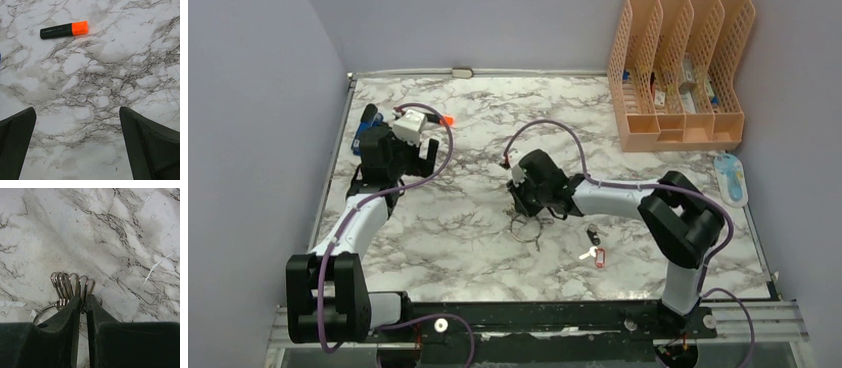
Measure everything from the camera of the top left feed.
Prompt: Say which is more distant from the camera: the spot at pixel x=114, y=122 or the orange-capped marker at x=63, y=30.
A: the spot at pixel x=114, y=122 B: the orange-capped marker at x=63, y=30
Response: B: the orange-capped marker at x=63, y=30

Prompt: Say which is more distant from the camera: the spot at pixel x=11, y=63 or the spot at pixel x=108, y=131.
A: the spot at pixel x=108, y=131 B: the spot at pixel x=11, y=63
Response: B: the spot at pixel x=11, y=63

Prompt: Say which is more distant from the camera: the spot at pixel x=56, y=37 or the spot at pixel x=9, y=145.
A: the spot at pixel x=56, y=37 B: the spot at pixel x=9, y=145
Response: A: the spot at pixel x=56, y=37

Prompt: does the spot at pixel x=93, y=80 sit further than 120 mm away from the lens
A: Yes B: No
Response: A: Yes

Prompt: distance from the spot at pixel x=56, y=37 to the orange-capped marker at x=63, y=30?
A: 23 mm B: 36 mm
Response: A: 23 mm

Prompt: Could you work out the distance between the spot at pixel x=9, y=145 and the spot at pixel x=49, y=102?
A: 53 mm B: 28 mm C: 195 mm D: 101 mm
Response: C: 195 mm

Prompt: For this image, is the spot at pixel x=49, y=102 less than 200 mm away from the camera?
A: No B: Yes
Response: A: No

